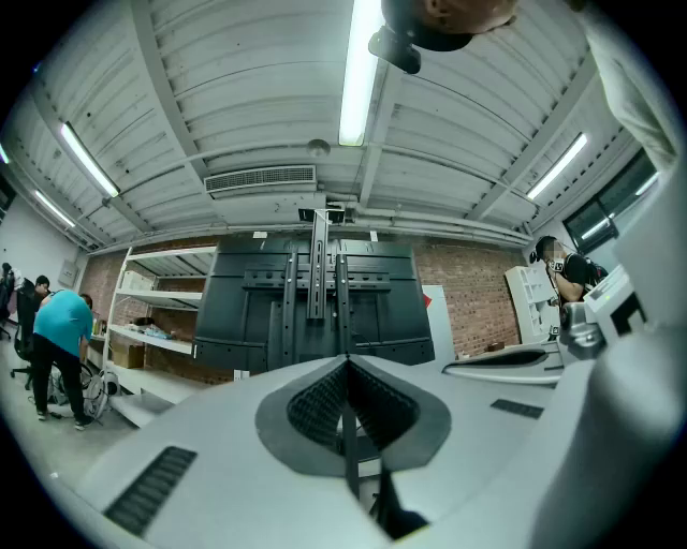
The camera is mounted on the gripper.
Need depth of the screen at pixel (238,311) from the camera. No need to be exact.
26 inches
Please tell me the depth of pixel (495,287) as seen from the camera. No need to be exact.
80 inches
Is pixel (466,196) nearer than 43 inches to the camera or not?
no
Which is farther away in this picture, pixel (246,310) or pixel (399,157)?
pixel (399,157)
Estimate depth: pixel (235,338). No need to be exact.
24 inches
